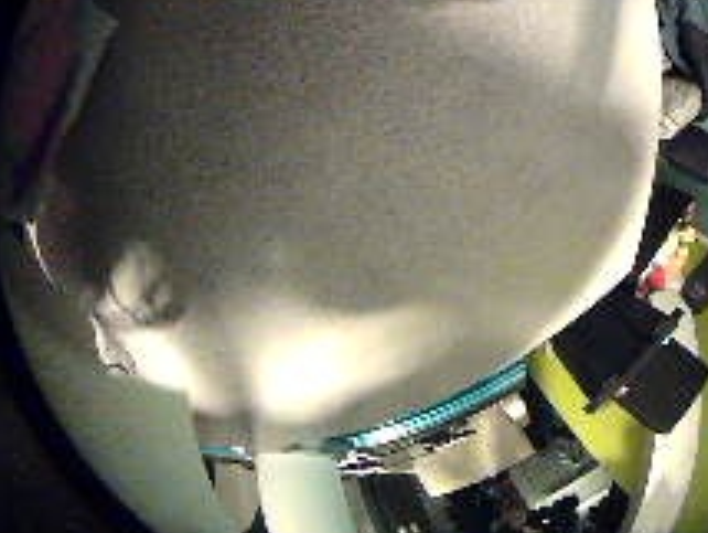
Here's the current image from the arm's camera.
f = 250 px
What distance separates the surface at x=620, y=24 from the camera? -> about 0.021 m
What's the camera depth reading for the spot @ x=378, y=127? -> about 0.049 m
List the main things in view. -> A large grey surface, a teal strip, a black object, a yellow-green surface, and assorted clutter
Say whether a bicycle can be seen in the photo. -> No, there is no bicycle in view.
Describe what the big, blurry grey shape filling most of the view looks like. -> A smooth, pale grey surface with a rounded edge
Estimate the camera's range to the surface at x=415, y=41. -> about 0.037 m
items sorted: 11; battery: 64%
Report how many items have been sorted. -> 11 items
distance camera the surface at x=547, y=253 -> about 0.080 m
